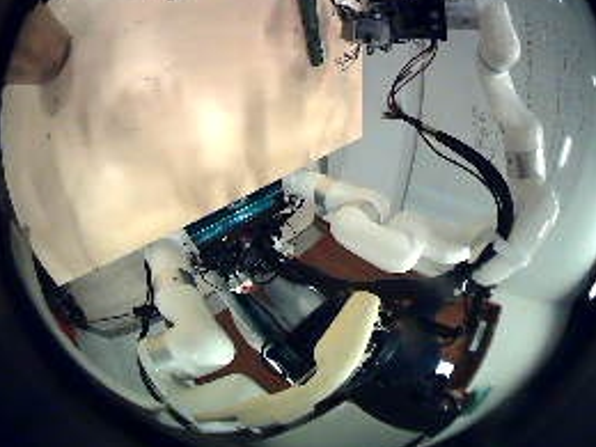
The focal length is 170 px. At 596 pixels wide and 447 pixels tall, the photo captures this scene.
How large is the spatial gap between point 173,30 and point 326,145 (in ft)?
1.761

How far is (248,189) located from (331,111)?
36.4cm

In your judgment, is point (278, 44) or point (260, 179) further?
point (260, 179)

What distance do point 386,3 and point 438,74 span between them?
2.633 ft

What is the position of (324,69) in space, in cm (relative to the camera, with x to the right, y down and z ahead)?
(7.5, -43.4, 36.3)

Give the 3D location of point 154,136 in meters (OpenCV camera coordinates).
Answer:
(-0.267, -0.127, 0.234)

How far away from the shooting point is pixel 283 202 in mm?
614

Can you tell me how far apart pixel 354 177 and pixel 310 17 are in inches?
52.59

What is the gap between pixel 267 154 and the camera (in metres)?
0.415

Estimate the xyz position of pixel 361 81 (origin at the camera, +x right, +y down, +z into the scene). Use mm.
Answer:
(254, -536, 493)

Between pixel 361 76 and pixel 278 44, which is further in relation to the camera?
pixel 361 76

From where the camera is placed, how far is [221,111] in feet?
0.923

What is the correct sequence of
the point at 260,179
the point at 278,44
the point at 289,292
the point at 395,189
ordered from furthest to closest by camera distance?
the point at 395,189
the point at 289,292
the point at 260,179
the point at 278,44

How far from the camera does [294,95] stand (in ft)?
1.178

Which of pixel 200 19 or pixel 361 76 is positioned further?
pixel 361 76

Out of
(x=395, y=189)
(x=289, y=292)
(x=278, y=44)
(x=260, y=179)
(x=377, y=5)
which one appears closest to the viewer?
(x=377, y=5)

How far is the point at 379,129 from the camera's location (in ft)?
3.255

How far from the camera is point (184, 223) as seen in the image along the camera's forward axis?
1.235 ft

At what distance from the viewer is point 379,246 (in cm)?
34.4

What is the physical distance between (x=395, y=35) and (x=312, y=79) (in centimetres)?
25.8

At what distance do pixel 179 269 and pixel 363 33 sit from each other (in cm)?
59.6

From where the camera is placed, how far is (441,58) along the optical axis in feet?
1.385

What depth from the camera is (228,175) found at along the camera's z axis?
14.94 inches
